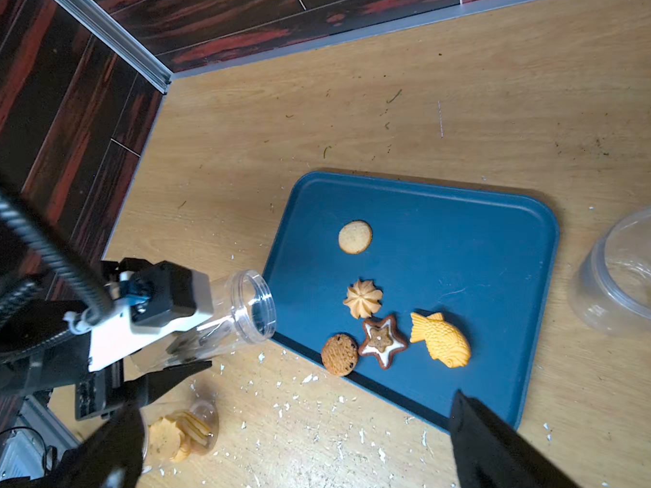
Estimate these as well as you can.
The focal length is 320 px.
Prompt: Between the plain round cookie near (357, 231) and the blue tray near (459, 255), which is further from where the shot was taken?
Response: The plain round cookie.

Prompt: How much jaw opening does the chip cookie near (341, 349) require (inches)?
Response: 1.7 in.

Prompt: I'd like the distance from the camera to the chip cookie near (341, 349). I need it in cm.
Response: 35.7 cm.

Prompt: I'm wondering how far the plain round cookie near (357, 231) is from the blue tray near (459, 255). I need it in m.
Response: 0.115 m.

